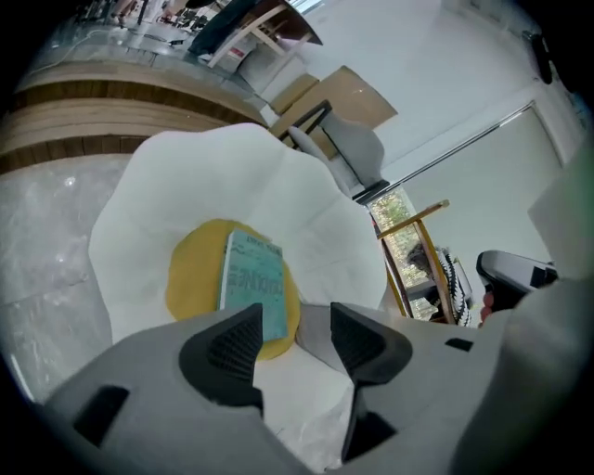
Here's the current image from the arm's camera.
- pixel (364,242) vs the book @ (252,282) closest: The book @ (252,282)
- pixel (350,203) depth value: 49 cm
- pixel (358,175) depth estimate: 75 cm
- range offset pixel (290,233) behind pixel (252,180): 12 cm
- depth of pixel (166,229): 21 cm
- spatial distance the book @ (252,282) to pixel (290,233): 22 cm
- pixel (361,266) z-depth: 48 cm
